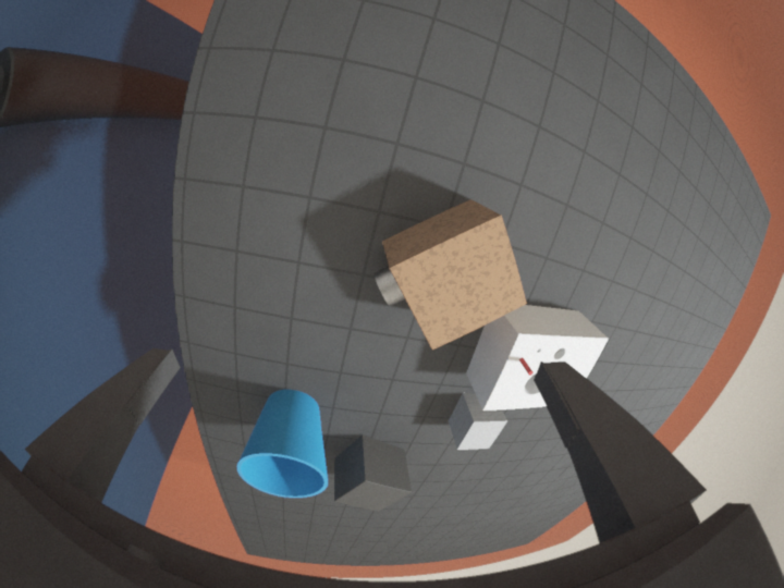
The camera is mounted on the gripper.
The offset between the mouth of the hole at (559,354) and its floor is 8 millimeters.
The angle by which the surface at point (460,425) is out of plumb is 0°.
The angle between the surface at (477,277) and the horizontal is 0°.
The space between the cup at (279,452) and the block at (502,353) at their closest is 138 millimeters.
